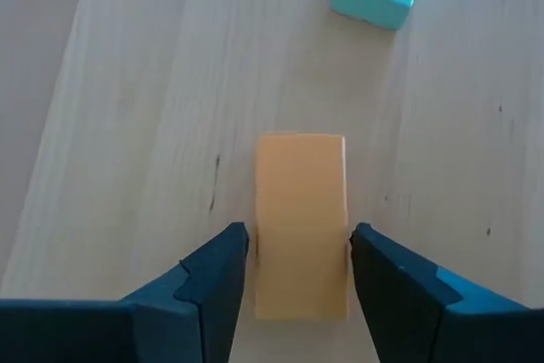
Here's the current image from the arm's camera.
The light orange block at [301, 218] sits 0.9 cm from the gripper's fingertips.
